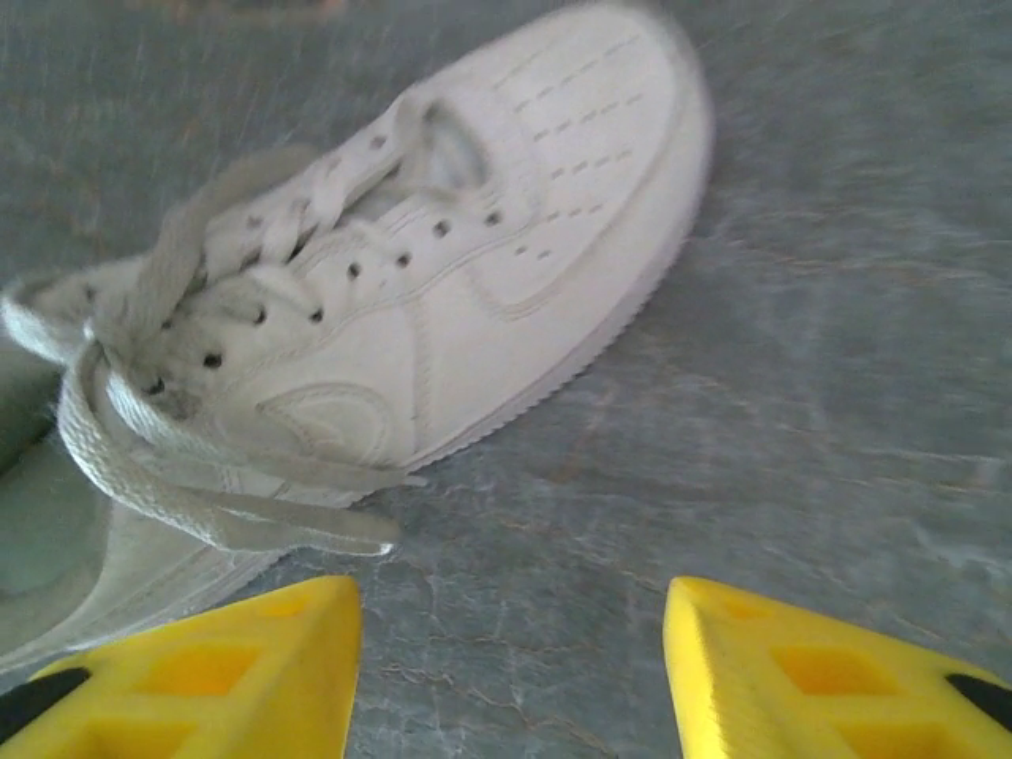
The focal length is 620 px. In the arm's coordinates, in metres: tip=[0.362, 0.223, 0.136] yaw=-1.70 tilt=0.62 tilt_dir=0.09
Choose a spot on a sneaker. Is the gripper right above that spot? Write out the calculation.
Sneaker: pixel (342, 315)
Going straight down, the gripper lands at: (570, 530)
Gap right in the image ≈ -0.050 m
Gap up in the image ≈ 0.059 m
Image right, in the arm's axes = (cos(yaw), sin(yaw)) = (cos(-1.70), sin(-1.70)) = (-0.129, -0.992)
Image up, in the arm's axes = (-sin(yaw), cos(yaw)) = (0.992, -0.129)
Move = gap right * image right + gap up * image up = -0.050 * (-0.129, -0.992) + 0.059 * (0.992, -0.129) = (0.065, 0.042) m
Goal = tip + move = (0.362, 0.223) + (0.065, 0.042) = (0.427, 0.265) m
Distance to move = sqrt(0.065^2 + 0.042^2) = 0.077 m
Lined up (within 0.02 m)? 0.077 >= 0.02, so no
